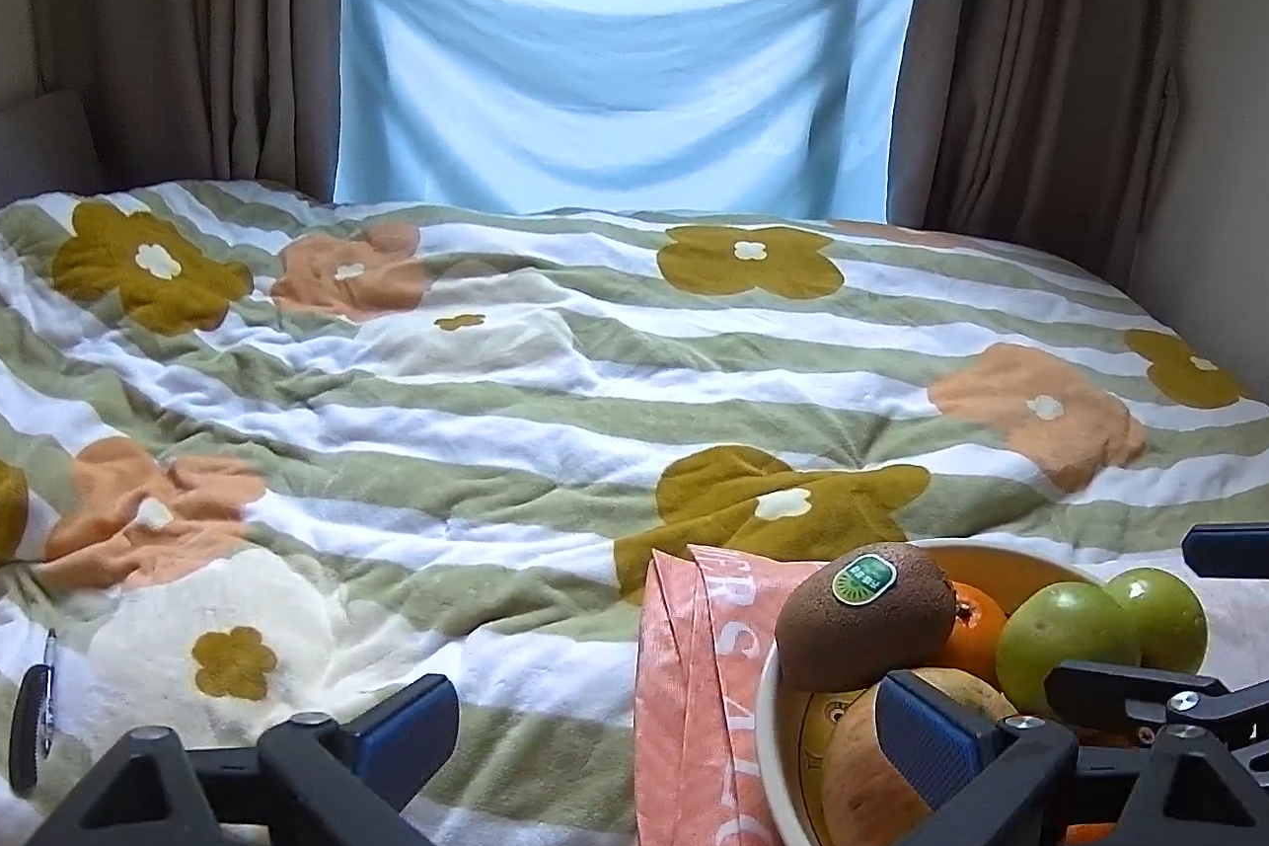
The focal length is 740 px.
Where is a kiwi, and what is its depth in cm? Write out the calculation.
Pixel: (876, 612)
Edge pixels: (778, 649), (949, 584)
Apparent size = √((949 − 778)² + (649 − 584)²) = 183 px
True size ≈ 6.1 cm
Distance = focal length × true size ÷ apparent size = 740 × 6.1 ÷ 183 = 24.7 cm
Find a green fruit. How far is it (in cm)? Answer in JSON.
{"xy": [1068, 621], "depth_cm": 21.4}
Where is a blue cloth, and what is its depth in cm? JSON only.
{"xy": [531, 59], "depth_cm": 119.1}
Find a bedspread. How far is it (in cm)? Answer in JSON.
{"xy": [284, 456], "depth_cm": 69.2}
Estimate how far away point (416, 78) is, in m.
1.184
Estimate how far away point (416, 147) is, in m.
1.276
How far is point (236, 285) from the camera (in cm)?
87.9
